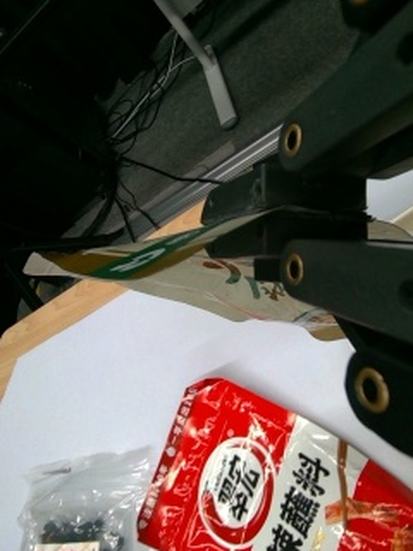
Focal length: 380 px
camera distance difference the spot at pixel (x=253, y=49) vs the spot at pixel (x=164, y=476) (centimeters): 118
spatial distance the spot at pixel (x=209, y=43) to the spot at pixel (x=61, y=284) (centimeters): 131
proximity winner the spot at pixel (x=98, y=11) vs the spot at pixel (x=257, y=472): spot at pixel (x=257, y=472)
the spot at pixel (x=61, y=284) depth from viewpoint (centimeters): 165
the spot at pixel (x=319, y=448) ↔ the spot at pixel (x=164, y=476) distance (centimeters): 14
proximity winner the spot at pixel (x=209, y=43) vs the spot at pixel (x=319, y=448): spot at pixel (x=319, y=448)
